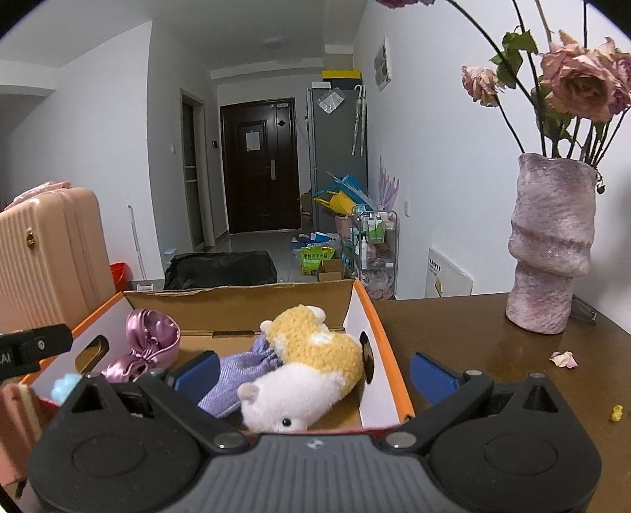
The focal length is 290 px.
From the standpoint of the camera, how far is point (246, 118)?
401.3cm

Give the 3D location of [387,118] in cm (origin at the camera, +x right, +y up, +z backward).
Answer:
(50.3, 118.8, -181.0)

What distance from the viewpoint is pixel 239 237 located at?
453.3cm

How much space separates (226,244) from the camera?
13.584 feet

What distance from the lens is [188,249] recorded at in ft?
10.531

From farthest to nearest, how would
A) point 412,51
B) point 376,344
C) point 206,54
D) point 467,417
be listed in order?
point 206,54
point 412,51
point 376,344
point 467,417

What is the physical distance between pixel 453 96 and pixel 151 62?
8.779 feet

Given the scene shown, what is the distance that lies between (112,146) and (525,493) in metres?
3.115

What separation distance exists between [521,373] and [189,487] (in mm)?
347

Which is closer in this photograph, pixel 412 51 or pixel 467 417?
pixel 467 417

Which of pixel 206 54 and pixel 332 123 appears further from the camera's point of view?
pixel 206 54

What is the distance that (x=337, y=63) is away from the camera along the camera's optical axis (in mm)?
2790

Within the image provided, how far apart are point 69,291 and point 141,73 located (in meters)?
2.756

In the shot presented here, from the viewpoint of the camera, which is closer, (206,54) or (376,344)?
(376,344)

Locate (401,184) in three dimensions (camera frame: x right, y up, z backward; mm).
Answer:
(527, 624, -1692)

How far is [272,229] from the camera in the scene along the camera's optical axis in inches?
186.29

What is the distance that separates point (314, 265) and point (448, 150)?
1573 millimetres

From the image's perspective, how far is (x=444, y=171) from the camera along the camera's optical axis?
1.095m

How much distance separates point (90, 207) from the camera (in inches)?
14.30

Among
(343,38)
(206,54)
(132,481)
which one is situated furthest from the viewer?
(206,54)

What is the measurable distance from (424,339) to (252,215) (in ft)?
15.112

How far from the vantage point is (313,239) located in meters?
2.800

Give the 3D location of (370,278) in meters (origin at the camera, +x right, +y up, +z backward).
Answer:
(0.377, 0.046, -2.017)
